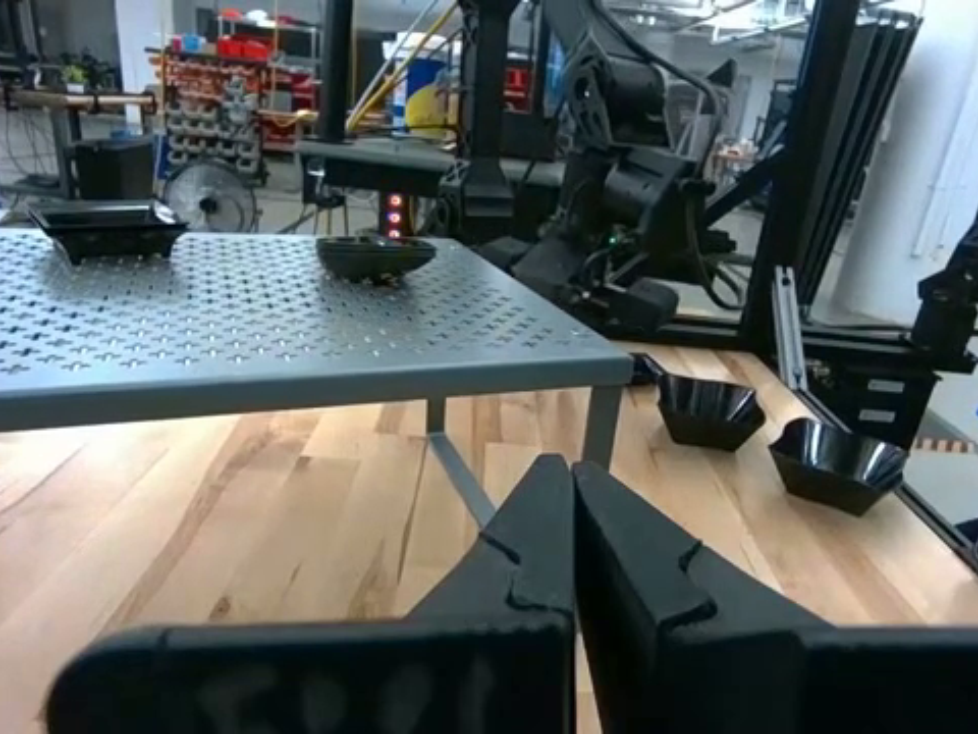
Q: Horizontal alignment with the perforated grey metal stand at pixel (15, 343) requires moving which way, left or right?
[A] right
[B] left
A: [B]
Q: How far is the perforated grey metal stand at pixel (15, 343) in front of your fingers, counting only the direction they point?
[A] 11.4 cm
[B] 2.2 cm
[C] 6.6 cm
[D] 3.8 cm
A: [A]
